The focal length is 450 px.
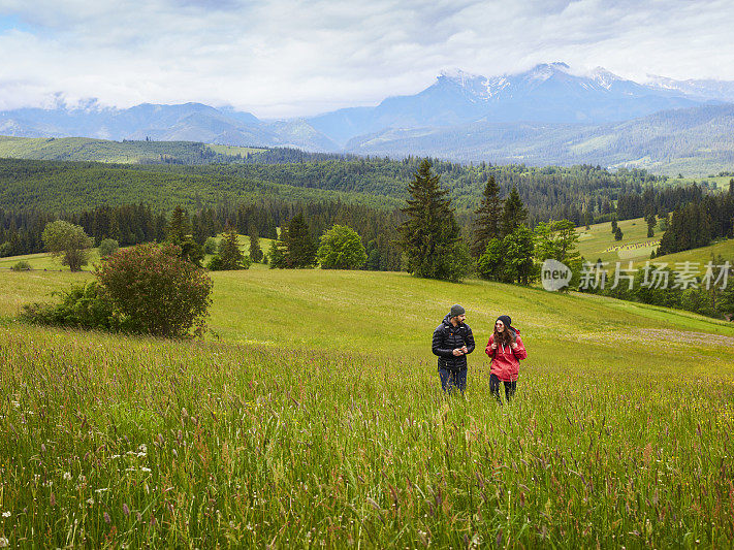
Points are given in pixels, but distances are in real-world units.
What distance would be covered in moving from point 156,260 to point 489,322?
1324 inches

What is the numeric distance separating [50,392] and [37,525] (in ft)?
7.64

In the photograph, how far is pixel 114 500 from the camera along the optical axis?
240cm

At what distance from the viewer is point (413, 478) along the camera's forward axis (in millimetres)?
2717

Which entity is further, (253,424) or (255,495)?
(253,424)

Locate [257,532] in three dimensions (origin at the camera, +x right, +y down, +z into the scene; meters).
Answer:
(-0.53, 1.24, 2.17)

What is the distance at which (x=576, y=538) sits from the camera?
218cm

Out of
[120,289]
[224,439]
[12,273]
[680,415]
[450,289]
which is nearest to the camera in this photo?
[224,439]

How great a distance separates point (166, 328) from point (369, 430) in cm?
1792

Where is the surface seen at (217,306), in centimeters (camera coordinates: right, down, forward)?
(-1285, 276, 3876)

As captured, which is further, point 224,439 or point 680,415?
point 680,415

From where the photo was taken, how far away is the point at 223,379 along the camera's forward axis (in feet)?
19.0

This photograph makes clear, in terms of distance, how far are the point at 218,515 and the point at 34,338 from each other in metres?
10.4

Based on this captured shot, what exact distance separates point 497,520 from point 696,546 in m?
0.94

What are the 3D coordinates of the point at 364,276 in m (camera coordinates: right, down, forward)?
(-0.32, 0.17, 67.45)

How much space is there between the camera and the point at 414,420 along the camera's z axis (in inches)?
150

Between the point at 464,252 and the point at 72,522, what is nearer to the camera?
the point at 72,522

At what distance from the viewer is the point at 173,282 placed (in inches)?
747

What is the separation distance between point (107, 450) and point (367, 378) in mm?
4704

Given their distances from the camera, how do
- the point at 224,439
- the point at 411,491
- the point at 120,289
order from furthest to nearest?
the point at 120,289
the point at 224,439
the point at 411,491

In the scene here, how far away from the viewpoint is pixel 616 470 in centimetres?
305

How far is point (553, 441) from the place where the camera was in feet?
12.3

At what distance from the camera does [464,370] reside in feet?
27.9
